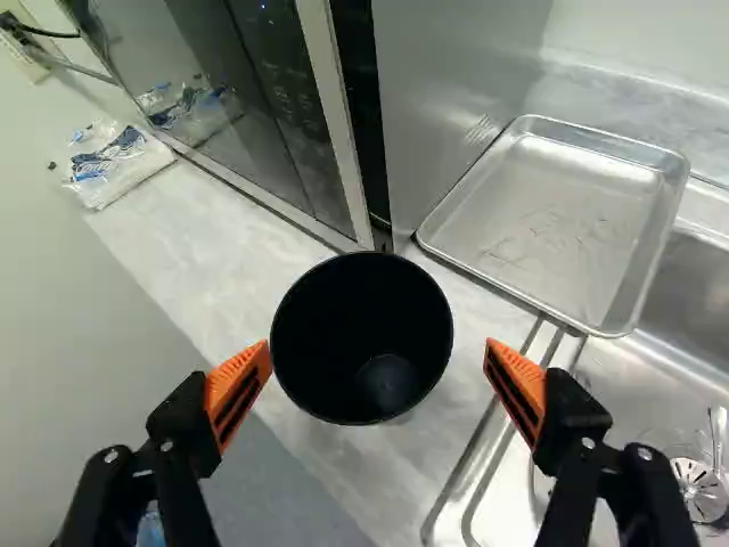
> Point (407, 252) closer than point (302, 179)?
No.
> Work out how far point (653, 104) is from the camera's viewpoint. Answer in a sentence.
I'd say 35.4 cm.
> Is point (138, 262) nearer the camera than point (465, 234), or is it the reverse? Answer in a sentence.
Point (465, 234) is the nearer one.
> Estimate how far from the lens point (652, 65) is. Answer in a sentence.
I'd say 34.2 cm.
